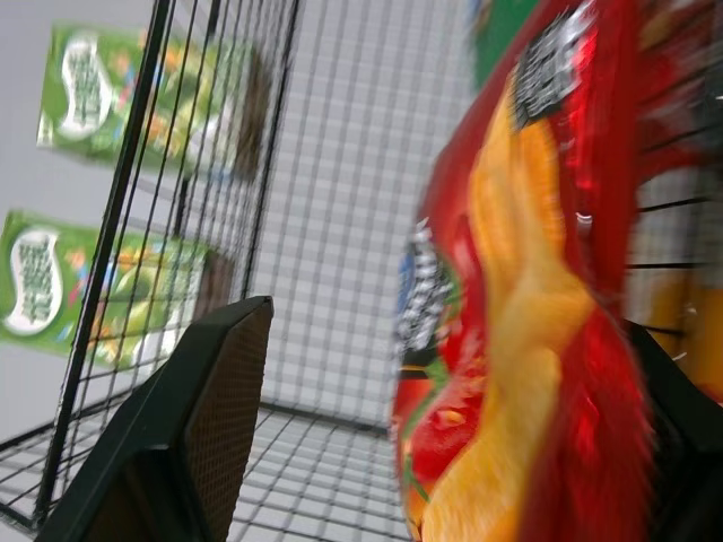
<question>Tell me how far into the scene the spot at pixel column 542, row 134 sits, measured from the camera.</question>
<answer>Close to 8.3 cm.</answer>
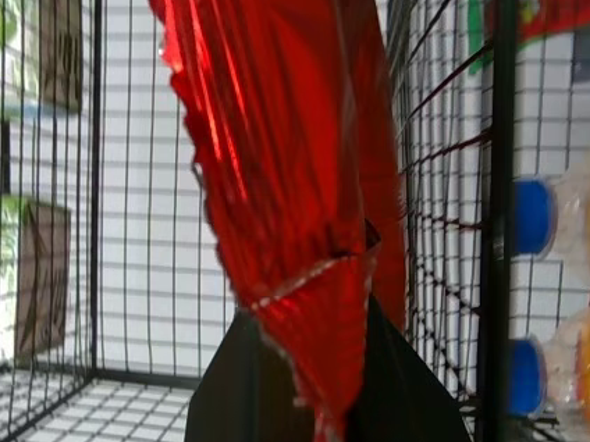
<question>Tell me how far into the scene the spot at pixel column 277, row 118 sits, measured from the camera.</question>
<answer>Close to 6.2 cm.</answer>
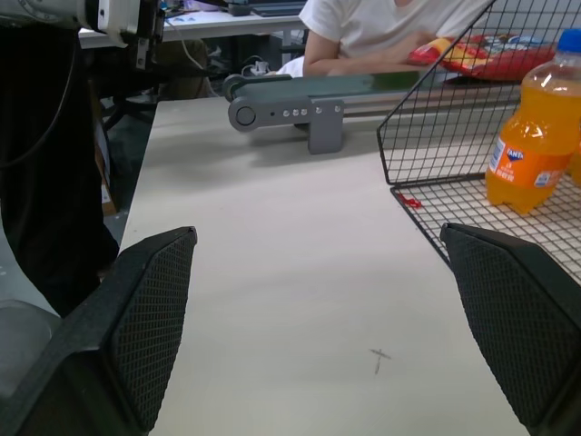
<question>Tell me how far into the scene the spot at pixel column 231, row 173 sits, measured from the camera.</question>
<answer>Close to 43.3 cm.</answer>
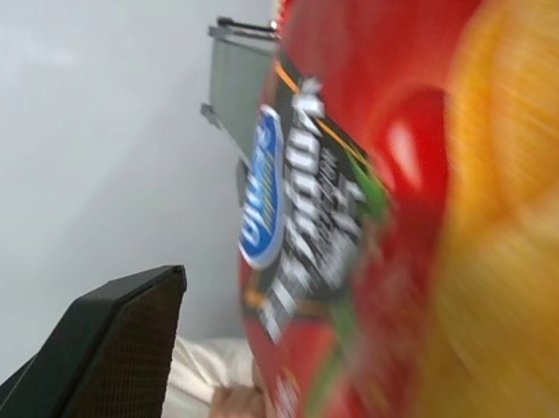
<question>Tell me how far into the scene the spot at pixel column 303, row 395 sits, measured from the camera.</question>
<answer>Close to 13.3 cm.</answer>
